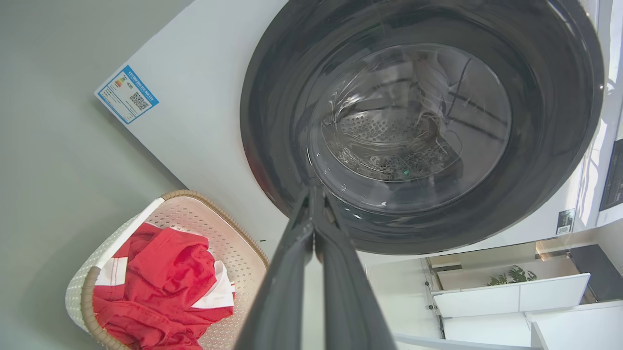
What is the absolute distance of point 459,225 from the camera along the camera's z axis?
0.442 m

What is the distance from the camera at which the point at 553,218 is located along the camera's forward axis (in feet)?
1.370

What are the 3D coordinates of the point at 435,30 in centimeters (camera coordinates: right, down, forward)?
(14.5, -18.4, 27.3)

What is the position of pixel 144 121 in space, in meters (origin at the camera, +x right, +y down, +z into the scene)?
(-0.317, -0.122, 0.434)

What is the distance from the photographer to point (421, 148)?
425 mm

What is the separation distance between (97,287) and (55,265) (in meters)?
0.089

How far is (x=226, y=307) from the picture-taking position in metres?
0.483

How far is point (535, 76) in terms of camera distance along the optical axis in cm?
26.7

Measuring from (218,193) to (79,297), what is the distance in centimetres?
29.6

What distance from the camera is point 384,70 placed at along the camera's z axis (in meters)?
0.345

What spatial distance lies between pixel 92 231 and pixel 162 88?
270 millimetres

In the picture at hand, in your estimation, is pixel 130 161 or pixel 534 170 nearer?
pixel 534 170

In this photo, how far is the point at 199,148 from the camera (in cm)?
44.6

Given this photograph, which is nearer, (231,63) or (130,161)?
(231,63)

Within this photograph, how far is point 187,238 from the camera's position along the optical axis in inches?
17.43

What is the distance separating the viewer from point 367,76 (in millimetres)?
352

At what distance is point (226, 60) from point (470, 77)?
0.338 m

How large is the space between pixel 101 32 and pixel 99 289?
524 mm

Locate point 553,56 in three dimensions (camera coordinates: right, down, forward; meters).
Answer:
(0.264, -0.143, 0.244)

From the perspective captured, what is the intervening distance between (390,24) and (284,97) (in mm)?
164
